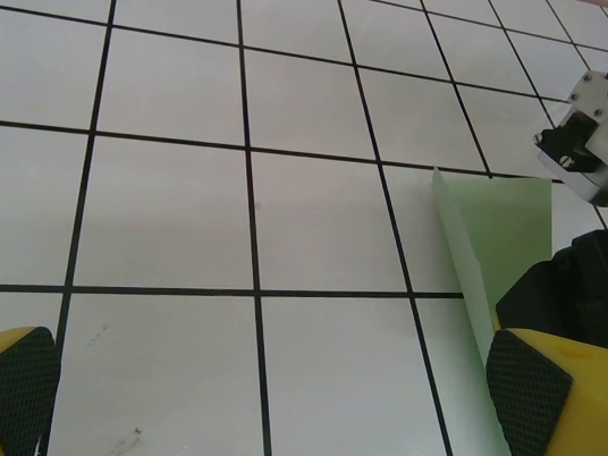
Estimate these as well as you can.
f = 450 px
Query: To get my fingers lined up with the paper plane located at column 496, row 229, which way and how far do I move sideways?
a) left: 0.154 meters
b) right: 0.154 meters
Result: b) right: 0.154 meters
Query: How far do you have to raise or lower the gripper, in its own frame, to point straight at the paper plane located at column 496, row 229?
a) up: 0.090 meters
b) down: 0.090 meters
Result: b) down: 0.090 meters
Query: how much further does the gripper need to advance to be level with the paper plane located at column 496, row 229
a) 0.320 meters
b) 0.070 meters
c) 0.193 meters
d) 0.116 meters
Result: c) 0.193 meters
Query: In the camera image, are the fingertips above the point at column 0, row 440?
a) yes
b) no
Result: a) yes
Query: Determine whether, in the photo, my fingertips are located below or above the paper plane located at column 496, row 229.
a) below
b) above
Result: a) below
